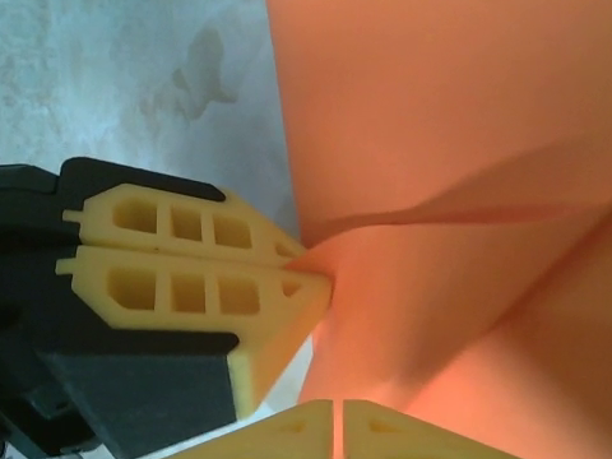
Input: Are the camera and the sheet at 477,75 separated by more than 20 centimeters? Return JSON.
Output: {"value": false}
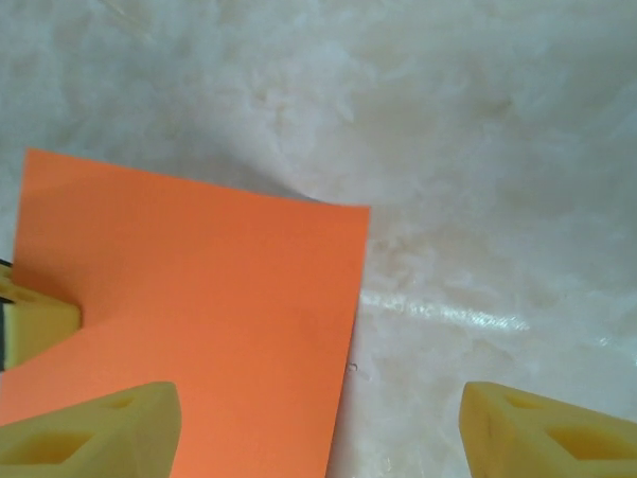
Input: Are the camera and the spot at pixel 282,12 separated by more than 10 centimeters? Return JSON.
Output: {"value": true}
